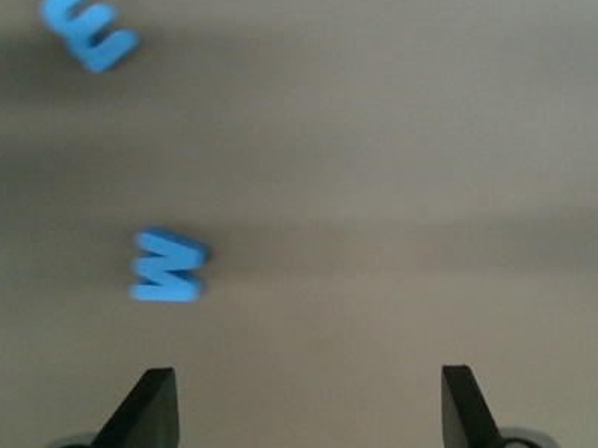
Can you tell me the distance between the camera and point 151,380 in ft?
0.490

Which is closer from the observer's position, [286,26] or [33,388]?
[286,26]

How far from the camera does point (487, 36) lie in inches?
9.76

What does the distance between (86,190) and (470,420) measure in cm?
22.2

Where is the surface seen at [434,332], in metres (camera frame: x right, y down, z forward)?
(0.072, 0.058, 0.313)

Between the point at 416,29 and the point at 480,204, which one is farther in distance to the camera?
the point at 480,204

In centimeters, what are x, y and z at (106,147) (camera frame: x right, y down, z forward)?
(-9.0, -3.7, 27.9)

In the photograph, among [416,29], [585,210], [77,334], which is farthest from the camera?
[77,334]

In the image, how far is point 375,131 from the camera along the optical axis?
10.58 inches

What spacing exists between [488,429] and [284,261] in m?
0.186

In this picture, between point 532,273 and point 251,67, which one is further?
point 532,273

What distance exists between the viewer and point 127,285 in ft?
1.017

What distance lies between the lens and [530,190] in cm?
27.6

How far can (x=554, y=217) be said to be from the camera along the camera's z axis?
0.923 ft

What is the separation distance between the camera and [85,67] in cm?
26.5

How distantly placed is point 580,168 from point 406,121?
3.48 inches

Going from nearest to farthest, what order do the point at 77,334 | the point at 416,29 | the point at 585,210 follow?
the point at 416,29, the point at 585,210, the point at 77,334

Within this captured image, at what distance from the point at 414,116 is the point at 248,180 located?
0.084m

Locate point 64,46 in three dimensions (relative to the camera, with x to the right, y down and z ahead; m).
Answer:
(-0.104, -0.079, 0.261)

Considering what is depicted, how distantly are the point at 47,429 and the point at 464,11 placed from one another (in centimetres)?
31.8

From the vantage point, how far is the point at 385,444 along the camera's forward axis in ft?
1.135

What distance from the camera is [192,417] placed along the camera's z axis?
0.344 meters

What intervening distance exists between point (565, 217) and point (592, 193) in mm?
18
